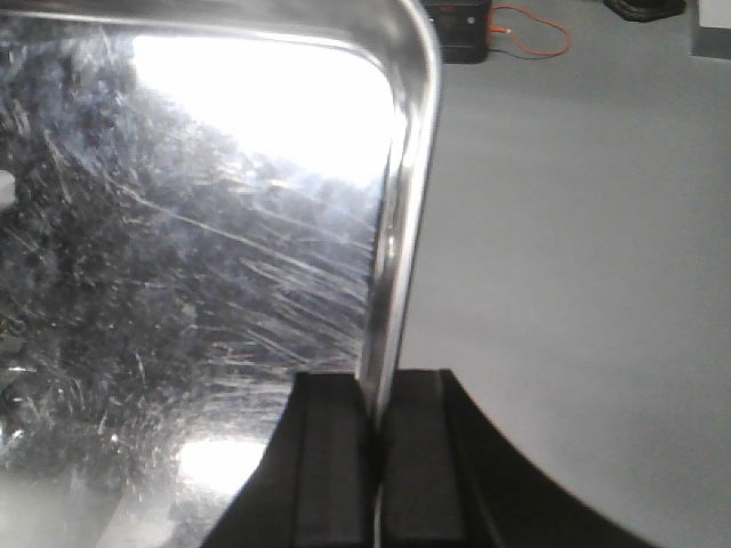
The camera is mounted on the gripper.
1. What's the depth of the spot at pixel (x=257, y=123) in this frame? Tell me briefly.
I'd estimate 161 mm.
2. Find the depth of the spot at pixel (x=202, y=323). Tell me briefly.
It's about 169 mm away.
3. Distance of the spot at pixel (x=50, y=216) relative to the spot at pixel (x=446, y=512)? Tell me briefly.
I'd say 163 mm.
4. What's the extra depth of the spot at pixel (x=219, y=123) beyond the spot at pixel (x=430, y=506)? Tell me briefly.
Close to 83 mm.
5. What's the distance to the spot at pixel (x=50, y=216) from the camera position? Tell me briefly.
Its depth is about 185 mm.
6. Which sits further from the lens, the spot at pixel (x=446, y=512) or the spot at pixel (x=218, y=151)? Tell me briefly.
The spot at pixel (x=218, y=151), by depth.
7. What's the distance between the spot at pixel (x=430, y=506) and the spot at pixel (x=219, y=123)? Tell me briefly.
I get 122 mm.
8. Kindly provide the distance between the spot at pixel (x=257, y=123) and the spot at pixel (x=202, y=323). Tell me briefly.
Close to 61 mm.
